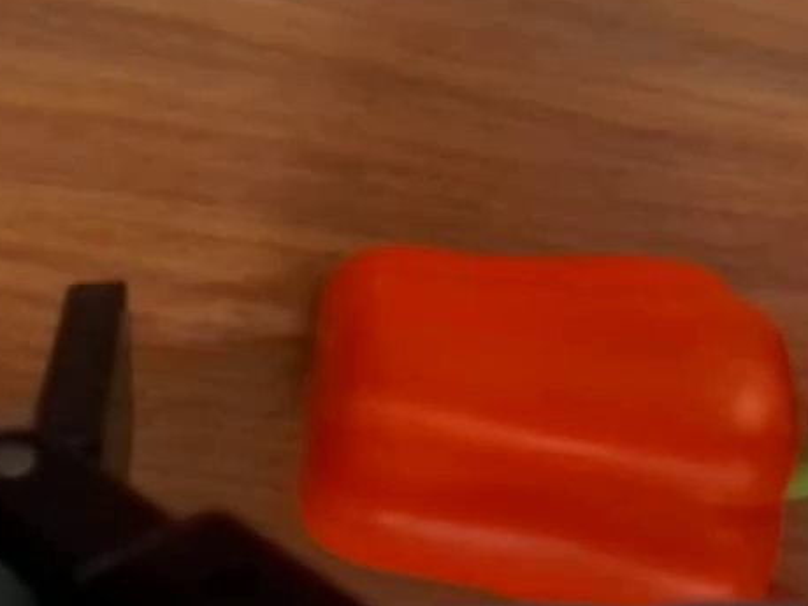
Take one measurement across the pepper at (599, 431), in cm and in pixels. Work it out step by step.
Physical span ≈ 6.0 cm
Endpoints: (304, 418), (801, 440)
Apparent span = √((801 − 304)² + (440 − 418)²) = 497 px
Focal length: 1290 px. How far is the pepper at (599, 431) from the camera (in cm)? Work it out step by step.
Distance = focal length × physical span / apparent span = 1290 × 6.0 / 497 = 15.6 cm
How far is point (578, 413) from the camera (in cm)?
15.3
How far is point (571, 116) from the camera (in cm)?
18.5
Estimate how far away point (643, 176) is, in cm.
18.7
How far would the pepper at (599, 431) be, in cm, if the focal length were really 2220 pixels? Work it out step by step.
Distance = focal length × physical span / apparent span = 2220 × 6.0 / 497 = 26.8 cm
